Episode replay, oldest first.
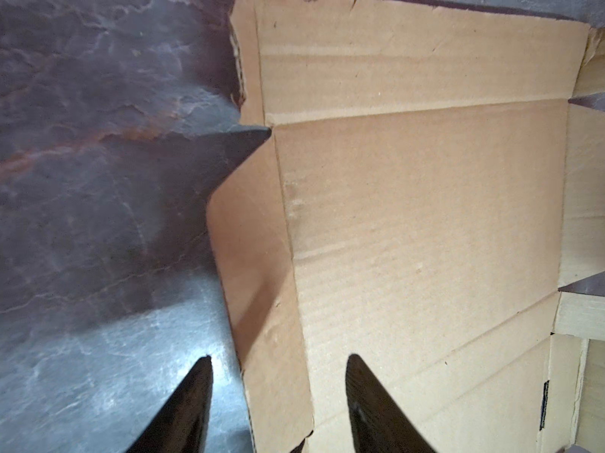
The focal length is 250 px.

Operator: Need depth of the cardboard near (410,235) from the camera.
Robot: 169 mm
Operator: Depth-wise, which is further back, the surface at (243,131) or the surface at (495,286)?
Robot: The surface at (495,286)
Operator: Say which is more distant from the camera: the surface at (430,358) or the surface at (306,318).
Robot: The surface at (430,358)
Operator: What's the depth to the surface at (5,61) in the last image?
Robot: 76 mm
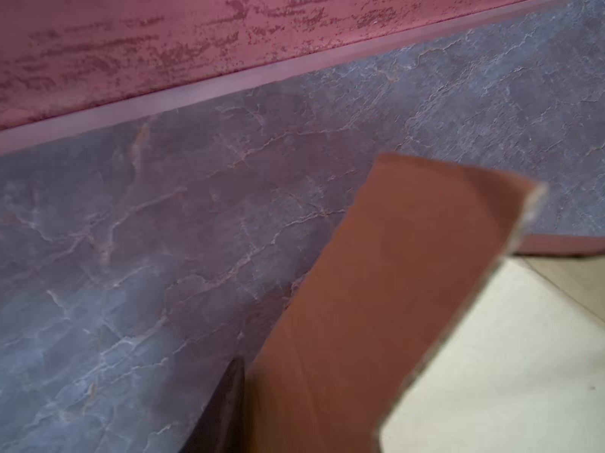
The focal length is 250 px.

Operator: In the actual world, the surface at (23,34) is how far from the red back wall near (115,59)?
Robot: 49 mm
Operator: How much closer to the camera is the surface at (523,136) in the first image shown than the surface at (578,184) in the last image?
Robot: 114 mm
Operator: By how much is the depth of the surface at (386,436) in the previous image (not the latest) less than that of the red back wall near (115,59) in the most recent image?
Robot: 111 mm
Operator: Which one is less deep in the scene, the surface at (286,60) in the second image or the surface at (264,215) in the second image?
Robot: The surface at (264,215) in the second image
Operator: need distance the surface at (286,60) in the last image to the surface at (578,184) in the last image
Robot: 354 mm
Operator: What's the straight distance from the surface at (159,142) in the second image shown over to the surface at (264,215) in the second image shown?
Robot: 99 mm
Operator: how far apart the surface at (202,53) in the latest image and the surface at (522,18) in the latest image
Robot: 417 mm
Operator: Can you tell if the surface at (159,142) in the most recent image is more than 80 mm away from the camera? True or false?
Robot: True
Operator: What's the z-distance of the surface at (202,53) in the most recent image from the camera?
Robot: 207 mm
